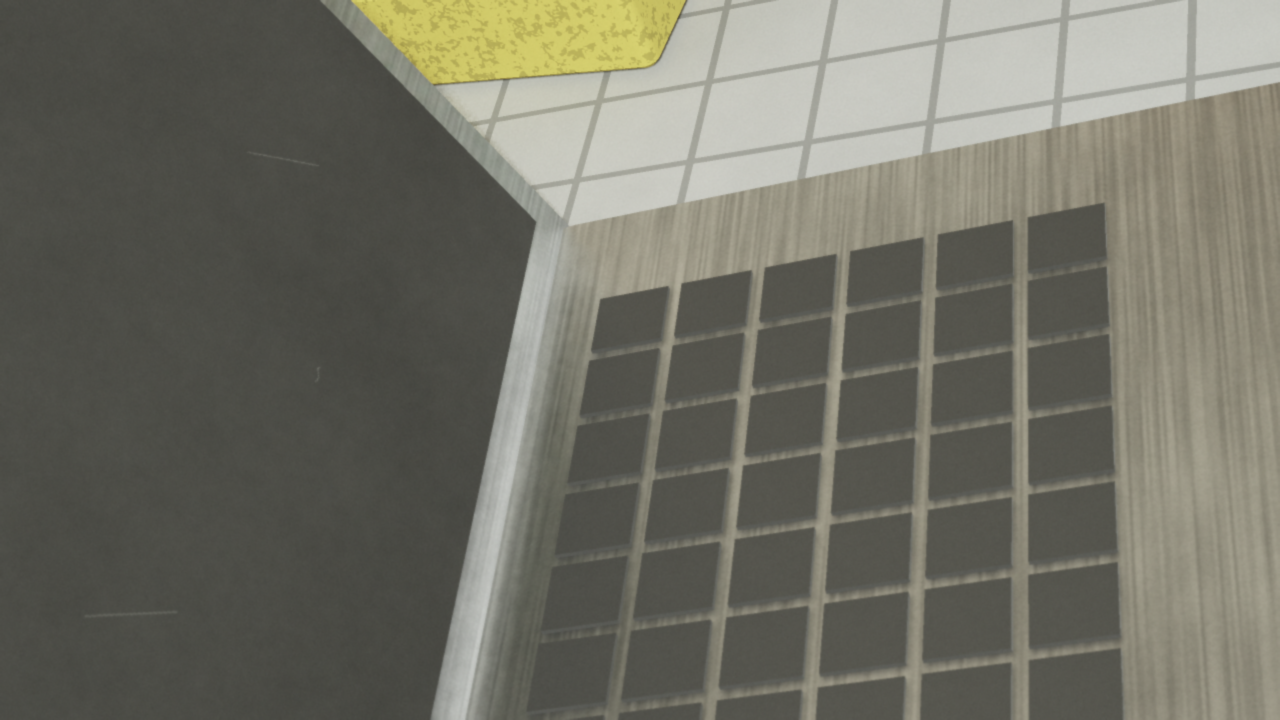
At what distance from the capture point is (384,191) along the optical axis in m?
0.486

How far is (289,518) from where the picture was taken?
0.424 m

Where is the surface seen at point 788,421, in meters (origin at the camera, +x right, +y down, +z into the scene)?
(0.030, 0.012, 0.469)

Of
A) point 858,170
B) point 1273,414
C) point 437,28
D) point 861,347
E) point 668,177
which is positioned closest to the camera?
point 1273,414

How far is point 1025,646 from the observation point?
0.410 m

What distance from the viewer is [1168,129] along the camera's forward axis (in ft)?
1.610

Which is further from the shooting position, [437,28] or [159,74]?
[437,28]

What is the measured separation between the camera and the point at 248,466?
42.0cm

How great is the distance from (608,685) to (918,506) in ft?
0.219

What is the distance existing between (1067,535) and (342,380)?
13.9 cm

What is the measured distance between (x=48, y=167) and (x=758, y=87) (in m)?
0.214

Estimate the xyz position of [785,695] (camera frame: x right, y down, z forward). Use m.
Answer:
(0.026, 0.060, 0.420)

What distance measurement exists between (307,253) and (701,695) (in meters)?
0.115

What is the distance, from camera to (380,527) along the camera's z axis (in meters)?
0.445

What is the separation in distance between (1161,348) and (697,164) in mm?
147

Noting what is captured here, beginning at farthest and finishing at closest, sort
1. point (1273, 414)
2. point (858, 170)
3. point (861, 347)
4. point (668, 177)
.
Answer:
1. point (668, 177)
2. point (858, 170)
3. point (861, 347)
4. point (1273, 414)

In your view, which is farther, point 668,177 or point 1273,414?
point 668,177

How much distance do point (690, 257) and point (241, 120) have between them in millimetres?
110

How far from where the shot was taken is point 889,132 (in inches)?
21.35

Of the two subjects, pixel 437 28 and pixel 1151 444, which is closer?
pixel 1151 444

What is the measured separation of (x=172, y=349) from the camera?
41.5 cm

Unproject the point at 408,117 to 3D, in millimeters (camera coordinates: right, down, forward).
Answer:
(-49, -52, 504)

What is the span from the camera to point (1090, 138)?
0.497 metres
